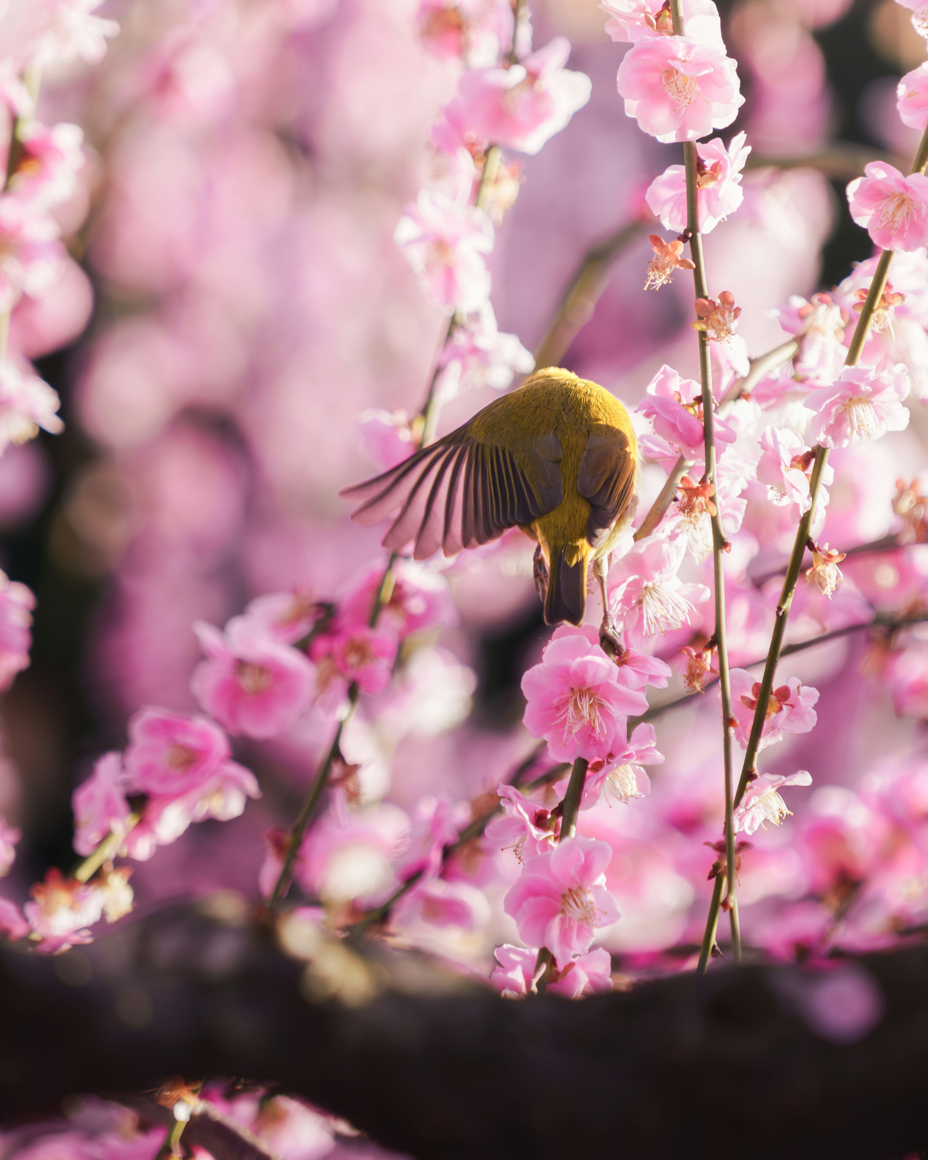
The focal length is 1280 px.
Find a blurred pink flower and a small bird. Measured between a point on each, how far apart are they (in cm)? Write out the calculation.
Blurred pink flower: at (520, 100), depth ≈ 30.5 cm
Small bird: at (522, 487), depth ≈ 26.0 cm
Difference across the image ≈ 9.5 cm
Depth difference = 30.5 − 26.0 = 4.5 cm
Distance = √(difference across the image² + depth difference²) = √(9.5² + 4.5²) = 10.5 cm
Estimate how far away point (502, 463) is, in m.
0.264
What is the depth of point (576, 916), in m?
0.226
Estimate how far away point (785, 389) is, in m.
0.254
